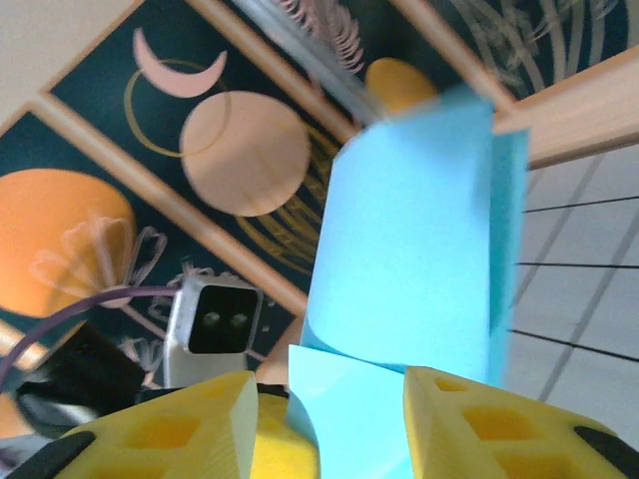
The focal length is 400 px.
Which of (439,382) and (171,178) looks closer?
(439,382)

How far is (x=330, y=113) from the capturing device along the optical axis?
850mm

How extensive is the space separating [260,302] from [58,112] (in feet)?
2.150

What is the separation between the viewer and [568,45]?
49.8 cm

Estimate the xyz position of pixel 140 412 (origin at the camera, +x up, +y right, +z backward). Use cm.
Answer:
(-3.1, -3.3, -7.1)

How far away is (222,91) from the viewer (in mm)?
774

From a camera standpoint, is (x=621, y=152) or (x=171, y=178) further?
(x=171, y=178)

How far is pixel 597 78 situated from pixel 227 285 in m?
0.551

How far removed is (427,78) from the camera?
0.699 meters

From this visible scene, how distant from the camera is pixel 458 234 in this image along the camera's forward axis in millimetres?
141

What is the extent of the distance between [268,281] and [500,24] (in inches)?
22.67

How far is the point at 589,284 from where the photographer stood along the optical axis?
16.74 inches

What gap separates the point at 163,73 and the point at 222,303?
66.0 cm

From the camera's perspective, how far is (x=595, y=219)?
481 millimetres

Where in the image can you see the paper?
[414, 239]

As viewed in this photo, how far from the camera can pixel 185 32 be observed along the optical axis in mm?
741

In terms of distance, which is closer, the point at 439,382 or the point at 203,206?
the point at 439,382

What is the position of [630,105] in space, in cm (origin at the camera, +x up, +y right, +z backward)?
(17.9, 40.2, -50.4)
